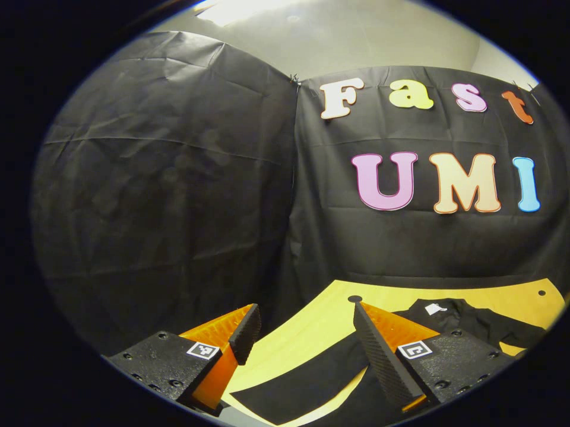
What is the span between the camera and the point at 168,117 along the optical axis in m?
0.402

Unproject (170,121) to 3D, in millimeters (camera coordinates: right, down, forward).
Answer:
(-344, -298, 411)

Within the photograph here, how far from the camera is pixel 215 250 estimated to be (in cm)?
56.7

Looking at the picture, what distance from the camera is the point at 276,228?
846mm

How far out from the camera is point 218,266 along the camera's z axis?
567mm

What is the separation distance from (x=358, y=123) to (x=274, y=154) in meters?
0.465

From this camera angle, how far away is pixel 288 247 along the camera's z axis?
2.979ft

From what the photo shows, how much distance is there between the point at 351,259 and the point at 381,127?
0.750 metres

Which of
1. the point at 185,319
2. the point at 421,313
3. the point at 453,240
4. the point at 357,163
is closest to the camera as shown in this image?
the point at 421,313

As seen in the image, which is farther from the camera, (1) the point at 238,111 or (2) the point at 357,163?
(2) the point at 357,163

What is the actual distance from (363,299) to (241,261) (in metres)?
0.449

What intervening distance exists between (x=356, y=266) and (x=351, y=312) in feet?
1.379

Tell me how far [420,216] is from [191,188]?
0.849 m

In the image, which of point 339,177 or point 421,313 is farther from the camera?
point 339,177

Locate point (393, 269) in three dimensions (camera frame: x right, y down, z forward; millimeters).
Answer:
(488, 294, 716)

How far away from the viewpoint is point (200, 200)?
0.528m

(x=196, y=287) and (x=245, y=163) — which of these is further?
(x=245, y=163)

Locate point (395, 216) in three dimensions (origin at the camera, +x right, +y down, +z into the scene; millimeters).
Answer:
(467, 12, 704)

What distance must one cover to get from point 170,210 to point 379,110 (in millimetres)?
992

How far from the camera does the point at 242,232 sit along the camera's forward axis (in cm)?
66.9

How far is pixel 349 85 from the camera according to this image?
788mm

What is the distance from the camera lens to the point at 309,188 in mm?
975

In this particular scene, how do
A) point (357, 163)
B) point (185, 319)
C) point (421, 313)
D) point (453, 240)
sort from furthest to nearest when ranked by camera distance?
point (357, 163) > point (453, 240) > point (185, 319) > point (421, 313)
